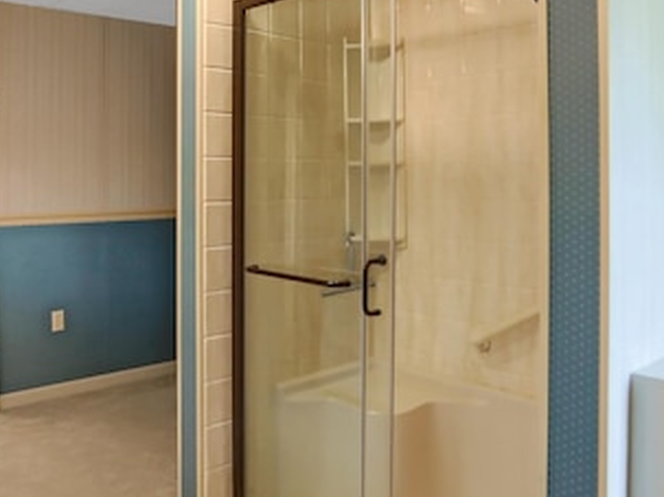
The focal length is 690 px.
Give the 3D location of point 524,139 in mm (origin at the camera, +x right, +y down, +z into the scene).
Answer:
(710, -420, 2652)

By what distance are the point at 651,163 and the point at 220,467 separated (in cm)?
175

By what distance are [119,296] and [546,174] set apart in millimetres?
3428

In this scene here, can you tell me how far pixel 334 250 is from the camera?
233 centimetres

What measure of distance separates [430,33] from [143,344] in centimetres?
281

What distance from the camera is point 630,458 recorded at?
1.54 meters

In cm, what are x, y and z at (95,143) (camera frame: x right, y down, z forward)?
(-150, -67, 414)

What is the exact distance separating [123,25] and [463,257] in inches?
106

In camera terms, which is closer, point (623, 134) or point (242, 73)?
point (623, 134)

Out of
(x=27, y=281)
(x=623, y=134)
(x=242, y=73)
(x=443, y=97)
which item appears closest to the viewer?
(x=623, y=134)

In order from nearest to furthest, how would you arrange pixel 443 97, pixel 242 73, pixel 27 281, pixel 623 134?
pixel 623 134 < pixel 242 73 < pixel 443 97 < pixel 27 281

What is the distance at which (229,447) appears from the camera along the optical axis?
2.55 m

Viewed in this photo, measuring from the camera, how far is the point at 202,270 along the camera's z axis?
242 cm

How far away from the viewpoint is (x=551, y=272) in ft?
4.99

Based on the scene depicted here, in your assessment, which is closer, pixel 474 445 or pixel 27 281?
pixel 474 445

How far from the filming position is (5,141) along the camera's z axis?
3.71m

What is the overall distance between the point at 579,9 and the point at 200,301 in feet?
5.07

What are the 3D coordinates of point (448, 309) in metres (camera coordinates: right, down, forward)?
(0.46, 0.24, 2.91)

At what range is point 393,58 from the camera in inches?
85.1

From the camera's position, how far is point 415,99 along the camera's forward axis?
2886 mm

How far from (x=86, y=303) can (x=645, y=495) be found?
11.3 ft

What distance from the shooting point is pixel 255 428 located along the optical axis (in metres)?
2.53

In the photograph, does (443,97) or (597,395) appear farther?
(443,97)
